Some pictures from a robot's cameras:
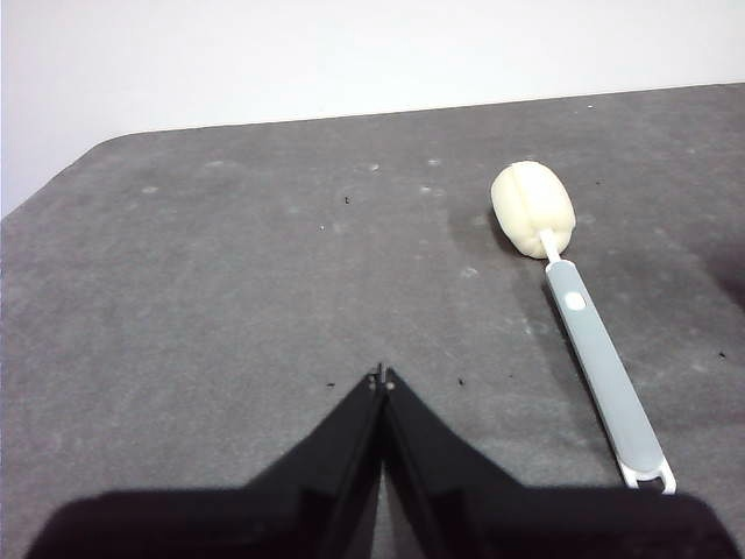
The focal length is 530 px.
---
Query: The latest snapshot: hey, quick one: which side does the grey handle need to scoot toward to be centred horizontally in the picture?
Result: left
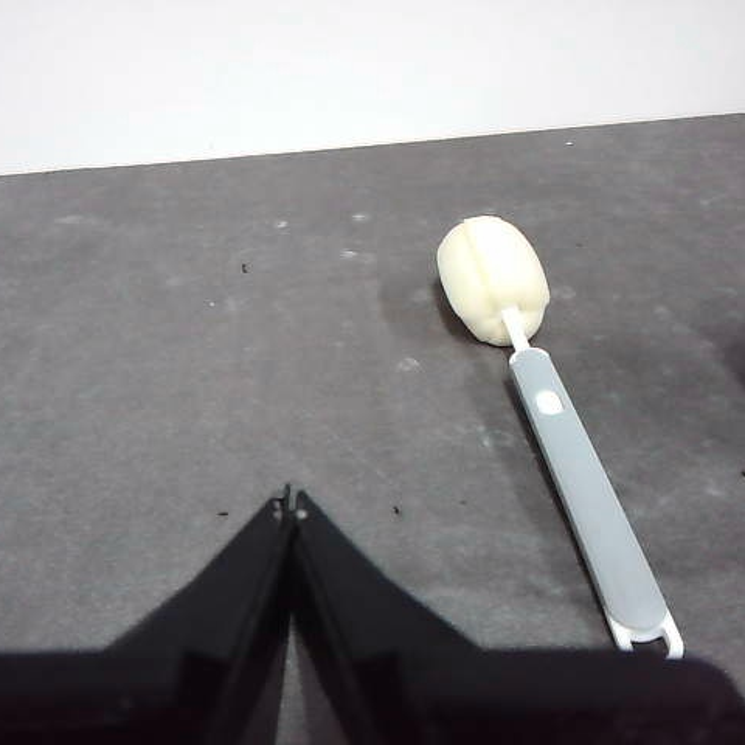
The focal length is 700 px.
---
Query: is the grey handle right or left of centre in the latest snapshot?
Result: right
